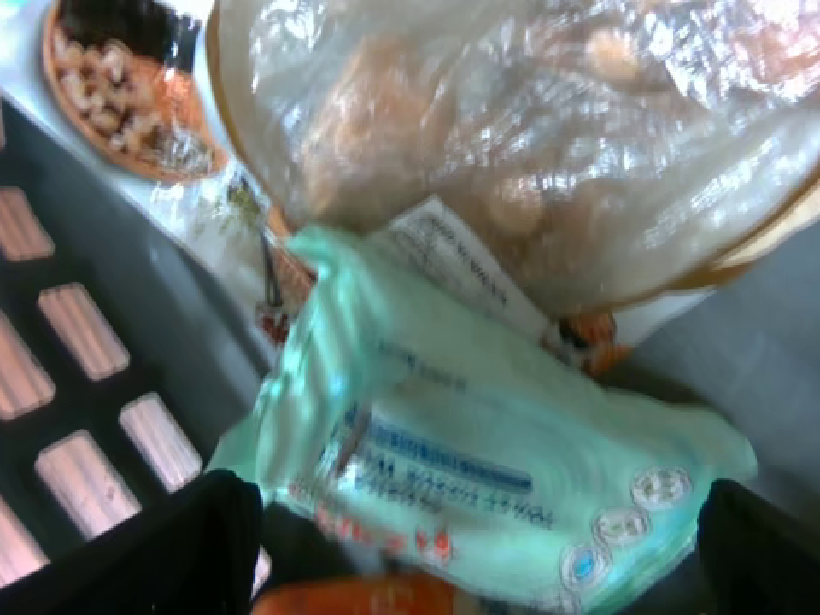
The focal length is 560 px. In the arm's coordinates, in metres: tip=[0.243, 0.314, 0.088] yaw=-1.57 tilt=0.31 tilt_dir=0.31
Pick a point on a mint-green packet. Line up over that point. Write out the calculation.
Mint-green packet: at (472, 451)
Where the gripper would land: (475, 468)
Error right in the image ≈ -0.001 m
Error up in the image ≈ 0.004 m
Image right, in the arm's axes = (cos(yaw), sin(yaw)) = (cos(-1.57), sin(-1.57)) = (0.001, -1.000)
Image up, in the arm's axes = (-sin(yaw), cos(yaw)) = (1.000, 0.001)
Move = error right · image right + error up · image up = -0.001 · (0.001, -1.000) + 0.004 · (1.000, 0.001) = (0.004, 0.001) m
Target = tip + move = (0.243, 0.314) + (0.004, 0.001) = (0.247, 0.315) m
Length of the move = √(0.004² + 0.001²) = 0.004 m
Lined up before moving (within 0.02 m)? 0.004 < 0.02, so yes
